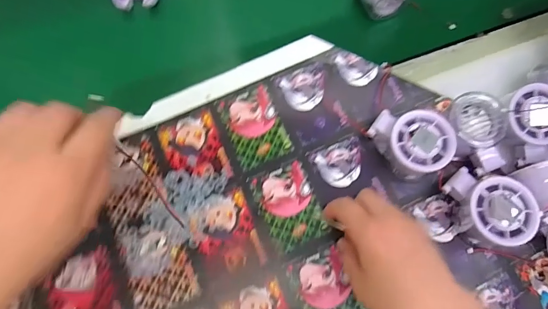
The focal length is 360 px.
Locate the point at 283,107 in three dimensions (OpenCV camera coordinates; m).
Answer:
(0.011, -0.052, 0.394)

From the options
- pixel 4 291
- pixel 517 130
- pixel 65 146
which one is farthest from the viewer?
pixel 517 130

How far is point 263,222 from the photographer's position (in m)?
0.365

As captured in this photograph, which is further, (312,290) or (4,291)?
(312,290)

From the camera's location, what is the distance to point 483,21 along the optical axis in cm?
44.0

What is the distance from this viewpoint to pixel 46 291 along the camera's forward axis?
0.359 metres

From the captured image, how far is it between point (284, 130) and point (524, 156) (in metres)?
0.247

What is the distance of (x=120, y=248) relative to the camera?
0.368m

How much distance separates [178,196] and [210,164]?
0.044 meters

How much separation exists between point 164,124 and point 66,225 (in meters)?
0.181

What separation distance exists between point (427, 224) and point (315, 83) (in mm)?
188

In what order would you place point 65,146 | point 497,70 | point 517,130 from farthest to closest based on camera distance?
point 497,70, point 517,130, point 65,146

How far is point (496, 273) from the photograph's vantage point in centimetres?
32.8

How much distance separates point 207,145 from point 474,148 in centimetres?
27.3

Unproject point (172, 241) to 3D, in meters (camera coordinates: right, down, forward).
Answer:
(-0.095, 0.082, 0.368)

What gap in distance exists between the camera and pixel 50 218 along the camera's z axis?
0.229 metres

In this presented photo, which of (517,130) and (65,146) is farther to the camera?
(517,130)

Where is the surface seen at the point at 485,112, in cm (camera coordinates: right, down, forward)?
(20.8, -4.1, 33.1)

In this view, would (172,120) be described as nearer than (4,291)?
No

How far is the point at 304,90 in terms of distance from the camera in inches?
15.50

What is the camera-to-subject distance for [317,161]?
38.0cm

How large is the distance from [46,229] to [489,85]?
0.409m

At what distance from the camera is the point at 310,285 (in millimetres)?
343
